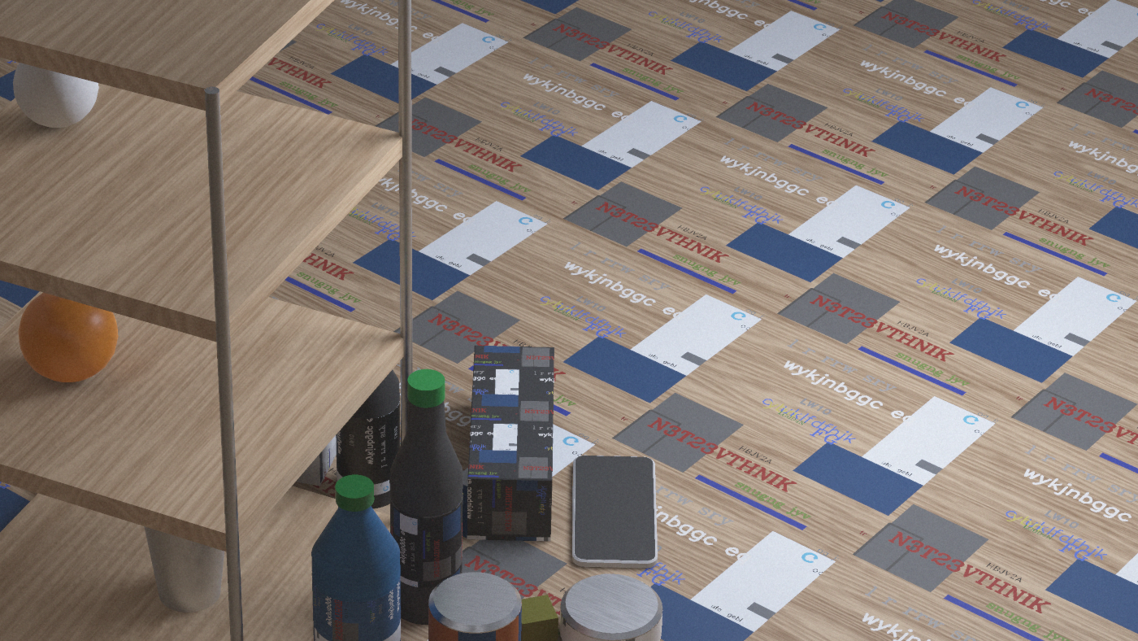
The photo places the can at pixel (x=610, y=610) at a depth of 2.58 m.
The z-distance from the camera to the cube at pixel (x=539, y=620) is 2.57 m.
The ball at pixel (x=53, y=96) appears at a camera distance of 2.43 m.
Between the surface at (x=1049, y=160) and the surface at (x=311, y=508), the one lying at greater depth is the surface at (x=1049, y=160).
